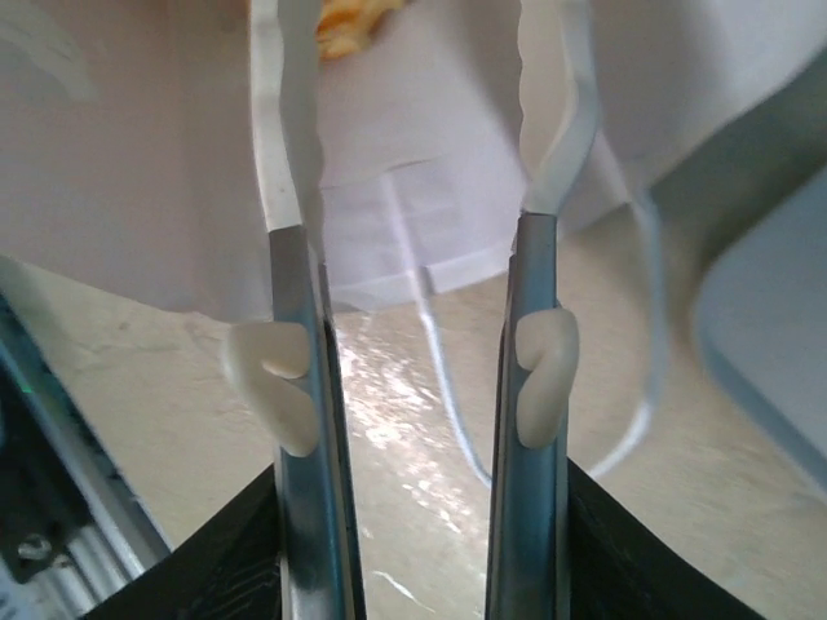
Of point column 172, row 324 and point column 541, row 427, point column 172, row 324 is lower.
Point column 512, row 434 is 130 mm above the floor.
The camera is 204 mm above the floor.
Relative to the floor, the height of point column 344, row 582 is 140 mm.
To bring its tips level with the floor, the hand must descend 114 mm.
